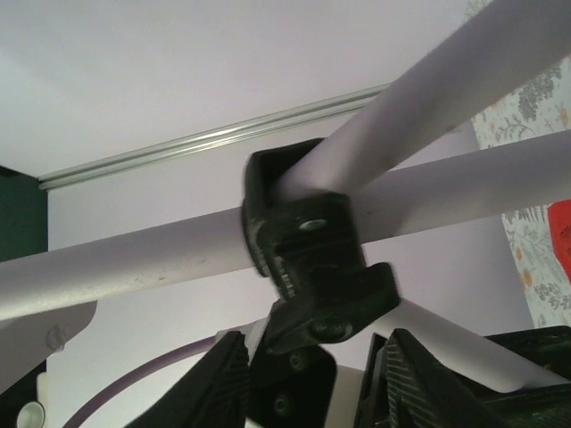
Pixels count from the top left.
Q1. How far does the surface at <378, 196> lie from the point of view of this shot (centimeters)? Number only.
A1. 10.3

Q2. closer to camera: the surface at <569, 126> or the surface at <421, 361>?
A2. surface at <421, 361>

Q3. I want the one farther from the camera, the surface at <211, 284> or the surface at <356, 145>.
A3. surface at <211, 284>

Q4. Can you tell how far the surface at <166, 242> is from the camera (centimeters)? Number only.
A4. 11.8

